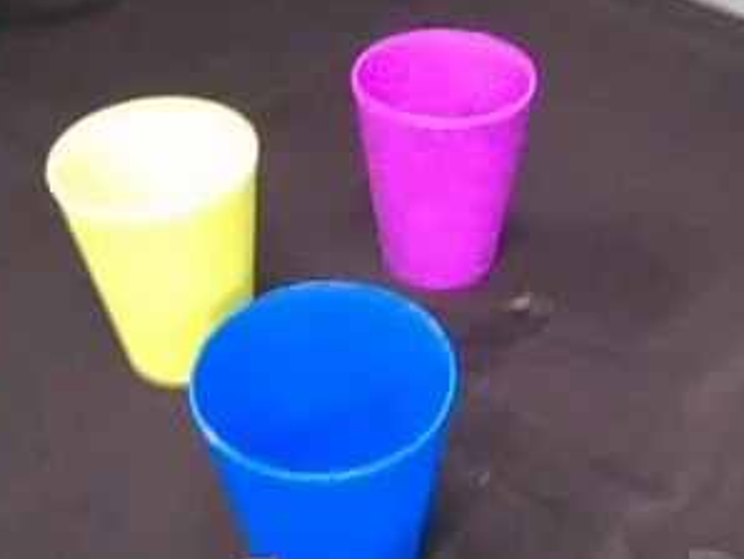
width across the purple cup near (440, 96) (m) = 0.05
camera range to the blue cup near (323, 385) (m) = 0.28
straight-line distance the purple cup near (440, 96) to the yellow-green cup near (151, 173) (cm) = 12
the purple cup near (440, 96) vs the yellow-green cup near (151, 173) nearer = yellow-green cup
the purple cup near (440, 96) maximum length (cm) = 10
